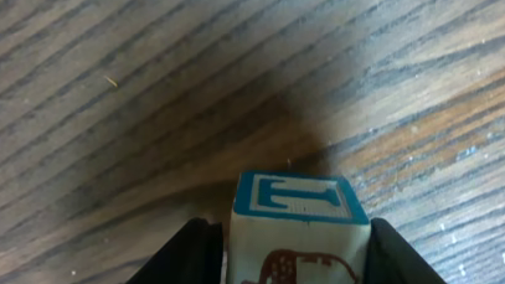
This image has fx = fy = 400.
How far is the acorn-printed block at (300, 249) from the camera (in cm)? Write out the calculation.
Actual size: about 2.6 cm
Opposite edges: (230, 244), (365, 255)
Apparent size = sqrt((365 - 230)^2 + (255 - 244)^2) = 135 px
Distance = focal length * actual size / apparent size = 400 * 2.6 / 135 = 7.7 cm
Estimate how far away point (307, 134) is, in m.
0.112
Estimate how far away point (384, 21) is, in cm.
10.8
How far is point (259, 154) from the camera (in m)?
0.113
